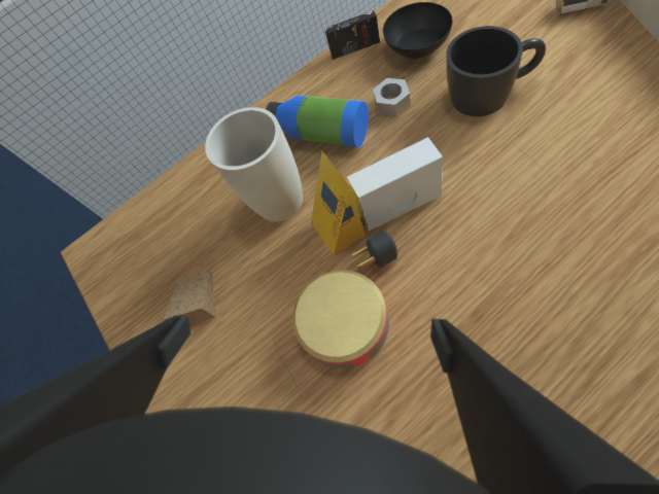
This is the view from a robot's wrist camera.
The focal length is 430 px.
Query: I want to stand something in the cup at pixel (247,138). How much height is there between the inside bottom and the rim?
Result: 4.2 inches
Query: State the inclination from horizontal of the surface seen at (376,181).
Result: 1°
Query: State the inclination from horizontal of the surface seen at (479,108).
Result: 80°
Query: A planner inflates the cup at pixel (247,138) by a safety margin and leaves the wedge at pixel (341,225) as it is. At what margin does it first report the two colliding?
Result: 0.8 inches
